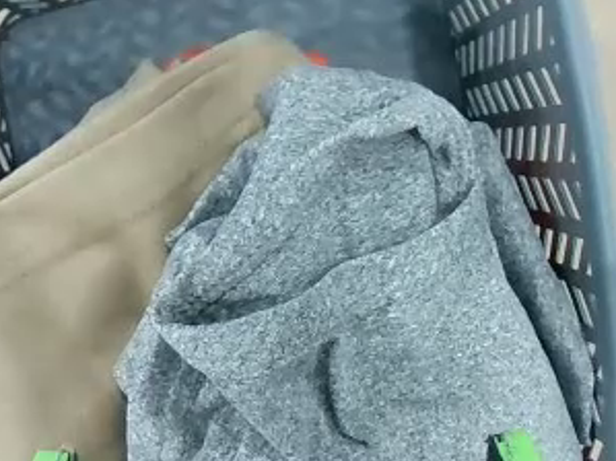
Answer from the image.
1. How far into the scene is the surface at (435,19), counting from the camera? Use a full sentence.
The camera is separated from the surface at (435,19) by 30.7 cm.
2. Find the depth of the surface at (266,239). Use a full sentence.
The estimated depth of the surface at (266,239) from the camera is 17.2 cm.
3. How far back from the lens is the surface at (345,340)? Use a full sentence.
The distance from the camera to the surface at (345,340) is 18.2 cm.
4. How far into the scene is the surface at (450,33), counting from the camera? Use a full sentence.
From the viewpoint of this photo, the surface at (450,33) is 30.7 cm away.
